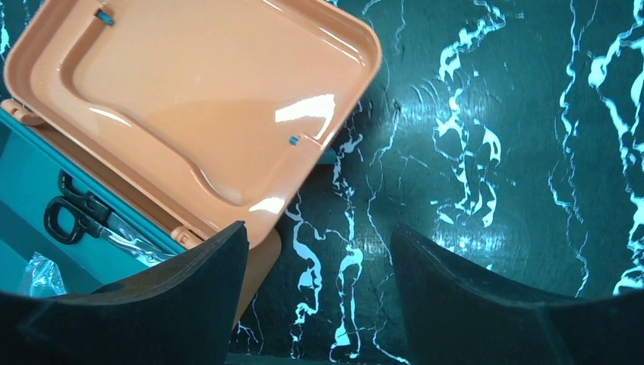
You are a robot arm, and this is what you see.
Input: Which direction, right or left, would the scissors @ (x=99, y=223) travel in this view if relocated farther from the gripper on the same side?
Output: left
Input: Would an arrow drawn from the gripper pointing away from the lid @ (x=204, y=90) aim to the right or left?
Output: right
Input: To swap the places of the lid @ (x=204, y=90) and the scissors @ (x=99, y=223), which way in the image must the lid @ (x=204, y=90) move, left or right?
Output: left
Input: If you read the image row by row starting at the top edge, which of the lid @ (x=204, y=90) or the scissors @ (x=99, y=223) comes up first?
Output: the lid
